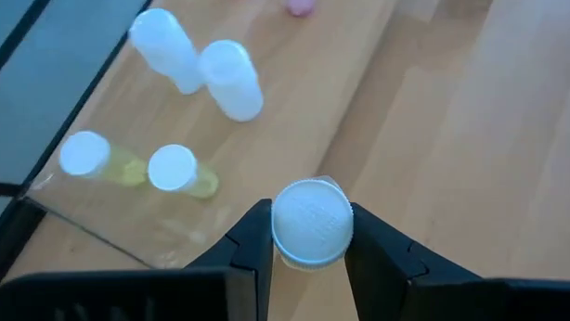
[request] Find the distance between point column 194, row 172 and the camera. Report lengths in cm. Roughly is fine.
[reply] About 17cm
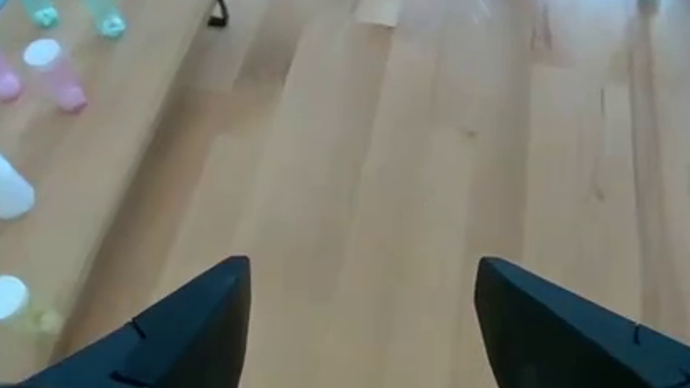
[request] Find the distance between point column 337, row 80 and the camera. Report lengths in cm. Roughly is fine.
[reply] About 53cm
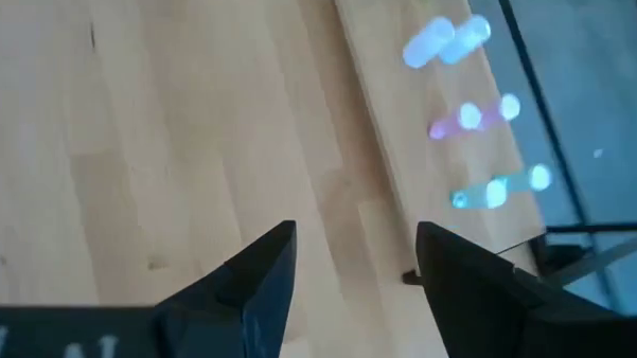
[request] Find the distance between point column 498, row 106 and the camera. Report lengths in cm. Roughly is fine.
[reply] About 38cm
